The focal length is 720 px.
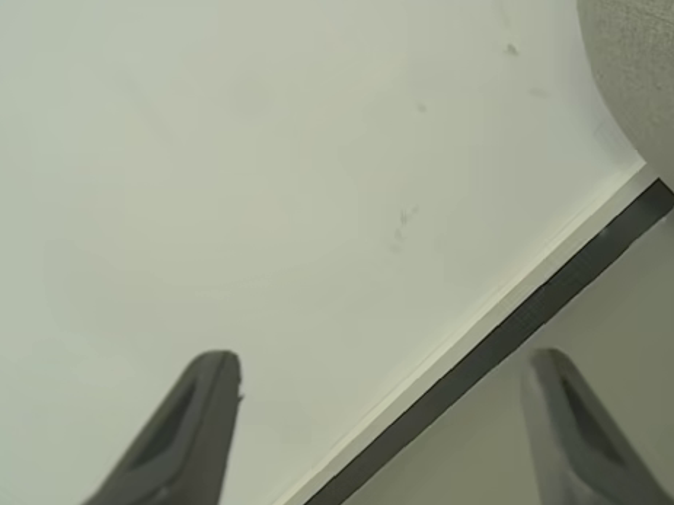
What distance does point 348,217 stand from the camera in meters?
0.687

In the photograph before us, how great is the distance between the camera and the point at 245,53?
2.023 feet

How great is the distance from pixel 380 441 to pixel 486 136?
37.9 cm

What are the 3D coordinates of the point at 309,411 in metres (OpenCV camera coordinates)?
(-0.032, 0.182, 0.789)

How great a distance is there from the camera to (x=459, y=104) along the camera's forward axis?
647 mm

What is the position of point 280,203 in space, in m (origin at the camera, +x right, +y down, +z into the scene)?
(-0.052, -0.045, 0.676)

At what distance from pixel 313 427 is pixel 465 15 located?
464 millimetres

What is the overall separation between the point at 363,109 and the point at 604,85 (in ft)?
0.768

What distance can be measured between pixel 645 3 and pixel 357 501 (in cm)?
65.3

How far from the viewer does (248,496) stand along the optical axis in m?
0.836

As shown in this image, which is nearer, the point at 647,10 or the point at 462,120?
the point at 647,10

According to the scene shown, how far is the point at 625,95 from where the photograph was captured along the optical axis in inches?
17.16

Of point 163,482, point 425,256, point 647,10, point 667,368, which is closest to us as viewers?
point 163,482

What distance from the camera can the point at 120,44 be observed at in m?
0.608

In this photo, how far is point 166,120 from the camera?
636mm

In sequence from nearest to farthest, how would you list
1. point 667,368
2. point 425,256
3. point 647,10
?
1. point 647,10
2. point 667,368
3. point 425,256

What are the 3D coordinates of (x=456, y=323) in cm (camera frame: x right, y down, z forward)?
(13.1, 7.7, 75.1)

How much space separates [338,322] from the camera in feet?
2.425

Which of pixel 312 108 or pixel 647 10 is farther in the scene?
pixel 312 108

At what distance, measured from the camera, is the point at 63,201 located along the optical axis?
0.662m

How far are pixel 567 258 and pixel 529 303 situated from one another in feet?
0.214

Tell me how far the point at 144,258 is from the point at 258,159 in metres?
0.148
